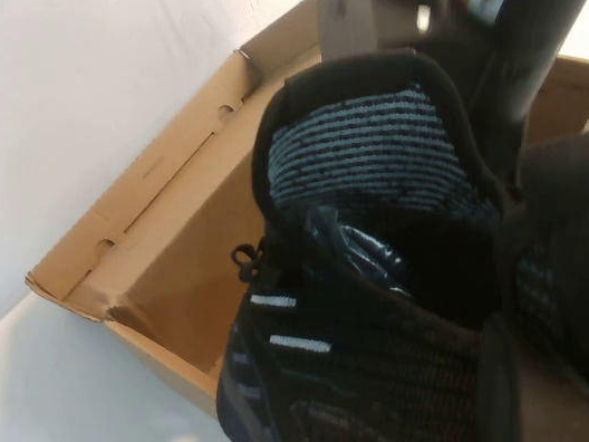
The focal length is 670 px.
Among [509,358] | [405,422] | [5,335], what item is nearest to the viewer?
[509,358]

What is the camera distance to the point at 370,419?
0.461ft

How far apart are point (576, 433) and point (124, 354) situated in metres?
0.570

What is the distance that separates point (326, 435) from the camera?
14.2 cm

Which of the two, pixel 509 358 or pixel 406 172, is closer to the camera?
pixel 509 358

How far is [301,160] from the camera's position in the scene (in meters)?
0.162

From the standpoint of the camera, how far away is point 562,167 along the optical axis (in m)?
0.105

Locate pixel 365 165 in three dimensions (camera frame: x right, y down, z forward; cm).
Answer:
(1.7, -1.3, 16.3)

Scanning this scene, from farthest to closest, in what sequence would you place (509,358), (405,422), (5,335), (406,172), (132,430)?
(5,335)
(132,430)
(406,172)
(405,422)
(509,358)

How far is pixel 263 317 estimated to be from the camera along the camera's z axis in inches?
6.68

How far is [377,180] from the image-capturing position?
165mm

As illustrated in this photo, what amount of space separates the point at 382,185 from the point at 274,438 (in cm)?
6.4

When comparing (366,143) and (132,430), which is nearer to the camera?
(366,143)

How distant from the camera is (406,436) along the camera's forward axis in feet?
0.440

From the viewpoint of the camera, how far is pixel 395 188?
0.541 ft

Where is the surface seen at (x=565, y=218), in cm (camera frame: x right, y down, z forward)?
(4.1, 0.0, 10.4)

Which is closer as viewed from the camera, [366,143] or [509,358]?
[509,358]

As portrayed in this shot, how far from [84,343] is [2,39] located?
273mm

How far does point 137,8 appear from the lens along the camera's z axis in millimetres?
642

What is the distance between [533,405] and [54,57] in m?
0.602

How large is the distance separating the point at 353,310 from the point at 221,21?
0.615m

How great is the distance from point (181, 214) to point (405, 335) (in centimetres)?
48.8

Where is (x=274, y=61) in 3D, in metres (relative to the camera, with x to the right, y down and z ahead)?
(-0.022, -0.179, 0.761)
